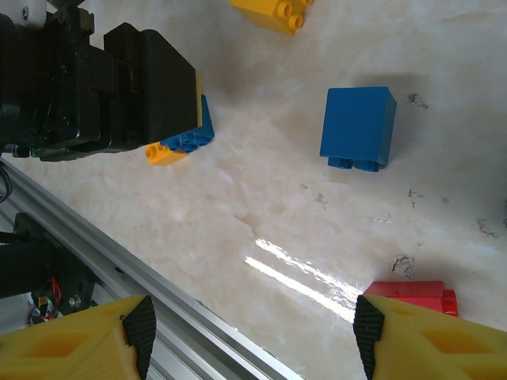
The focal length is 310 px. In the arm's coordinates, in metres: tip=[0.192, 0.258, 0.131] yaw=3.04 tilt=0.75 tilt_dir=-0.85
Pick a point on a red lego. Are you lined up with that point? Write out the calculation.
Red lego: pixel (416, 294)
Going straight down, the gripper lands at: (362, 254)
Error right in the image ≈ 0.032 m
Error up in the image ≈ -0.013 m
Image right, in the arm's axes = (cos(yaw), sin(yaw)) = (cos(3.04), sin(3.04)) = (-0.995, 0.101)
Image up, in the arm's axes = (-sin(yaw), cos(yaw)) = (-0.101, -0.995)
Move = error right * image right + error up * image up = 0.032 * (-0.995, 0.101) + (-0.013) * (-0.101, -0.995) = (-0.031, 0.016) m
New position = tip + move = (0.192, 0.258) + (-0.031, 0.016) = (0.161, 0.274) m
Length of the move = sqrt((-0.031)^2 + 0.016^2) = 0.035 m
Lined up (within 0.02 m)? 0.035 >= 0.02, so no
